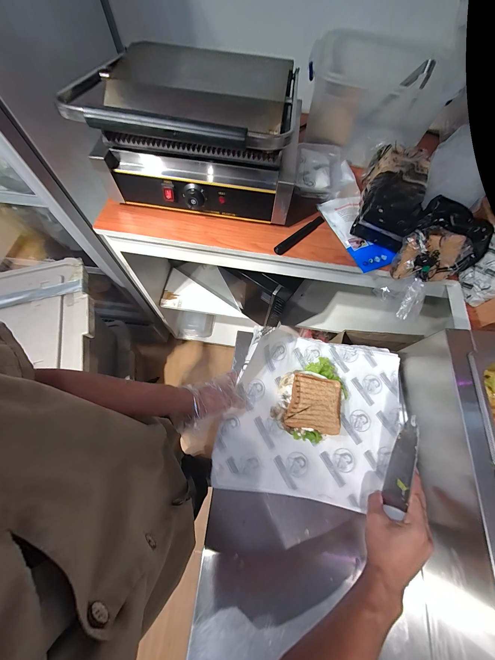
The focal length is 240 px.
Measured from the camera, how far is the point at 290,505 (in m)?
0.436

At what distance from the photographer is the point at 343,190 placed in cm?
62.7

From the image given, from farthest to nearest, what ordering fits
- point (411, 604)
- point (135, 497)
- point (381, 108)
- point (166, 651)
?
1. point (166, 651)
2. point (381, 108)
3. point (411, 604)
4. point (135, 497)

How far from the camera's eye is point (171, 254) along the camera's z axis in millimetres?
655

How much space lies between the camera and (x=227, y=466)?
1.402 feet

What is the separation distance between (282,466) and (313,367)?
0.658ft

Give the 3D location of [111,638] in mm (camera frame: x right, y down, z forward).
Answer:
(-99, 225, 175)

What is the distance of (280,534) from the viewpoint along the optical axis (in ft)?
1.388

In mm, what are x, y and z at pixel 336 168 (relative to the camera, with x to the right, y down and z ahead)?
(235, -427, 635)

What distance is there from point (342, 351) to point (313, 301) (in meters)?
0.522

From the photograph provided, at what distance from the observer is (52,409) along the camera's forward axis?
0.227m

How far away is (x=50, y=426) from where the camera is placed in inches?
8.60

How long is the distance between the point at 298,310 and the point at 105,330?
838 mm

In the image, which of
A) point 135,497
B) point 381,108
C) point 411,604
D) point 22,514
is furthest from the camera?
point 381,108

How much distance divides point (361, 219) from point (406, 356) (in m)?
0.322

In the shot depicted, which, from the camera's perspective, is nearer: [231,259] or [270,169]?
[270,169]

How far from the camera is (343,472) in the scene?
0.455m

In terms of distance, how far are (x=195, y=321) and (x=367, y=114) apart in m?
1.014

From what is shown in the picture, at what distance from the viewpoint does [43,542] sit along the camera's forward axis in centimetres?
17.1

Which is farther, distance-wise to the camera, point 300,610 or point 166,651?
point 166,651

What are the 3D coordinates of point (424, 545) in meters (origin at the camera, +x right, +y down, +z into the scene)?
(0.245, 0.298, 0.332)

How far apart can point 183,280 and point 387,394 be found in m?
0.870
